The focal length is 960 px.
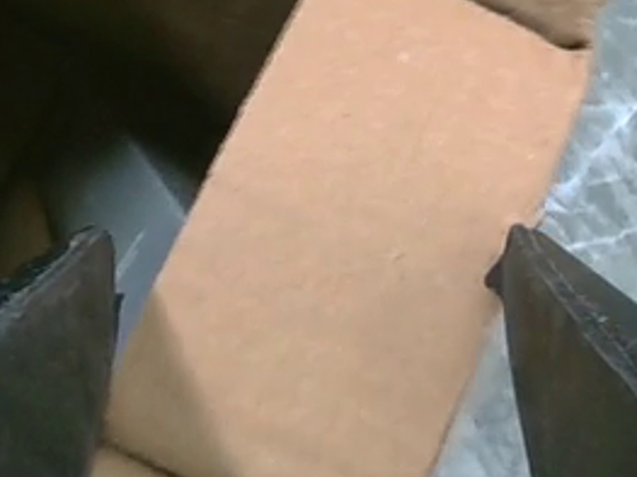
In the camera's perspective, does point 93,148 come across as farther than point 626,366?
Yes

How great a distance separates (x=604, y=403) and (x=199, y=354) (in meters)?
0.068

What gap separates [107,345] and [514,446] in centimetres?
26.3

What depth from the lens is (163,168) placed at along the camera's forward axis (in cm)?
25.8

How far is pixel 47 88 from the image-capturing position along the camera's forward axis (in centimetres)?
35.3

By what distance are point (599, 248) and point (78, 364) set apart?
1.000ft

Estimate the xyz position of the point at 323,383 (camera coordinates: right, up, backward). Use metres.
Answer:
(0.001, -0.021, -0.146)

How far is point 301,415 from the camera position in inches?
5.72

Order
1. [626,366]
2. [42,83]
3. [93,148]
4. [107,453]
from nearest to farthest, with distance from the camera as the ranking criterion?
[626,366]
[107,453]
[93,148]
[42,83]

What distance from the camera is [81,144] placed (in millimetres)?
309

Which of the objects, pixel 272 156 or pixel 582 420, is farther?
pixel 272 156

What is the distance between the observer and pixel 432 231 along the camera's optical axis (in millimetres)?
151

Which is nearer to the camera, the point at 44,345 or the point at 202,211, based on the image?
the point at 44,345

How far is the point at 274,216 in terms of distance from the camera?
148 millimetres

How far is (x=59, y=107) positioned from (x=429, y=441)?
0.236 meters

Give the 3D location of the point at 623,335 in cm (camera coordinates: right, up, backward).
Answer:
(3.2, -1.0, -10.0)

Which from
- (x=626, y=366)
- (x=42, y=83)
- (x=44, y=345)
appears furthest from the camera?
(x=42, y=83)

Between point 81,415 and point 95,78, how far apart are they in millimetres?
223

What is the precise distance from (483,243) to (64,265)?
0.065 meters

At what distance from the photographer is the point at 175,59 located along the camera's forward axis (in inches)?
11.14

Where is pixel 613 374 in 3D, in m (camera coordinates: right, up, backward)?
(0.028, -0.013, -0.090)

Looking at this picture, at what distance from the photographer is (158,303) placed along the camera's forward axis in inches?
5.69

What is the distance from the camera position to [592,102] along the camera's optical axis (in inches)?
16.00
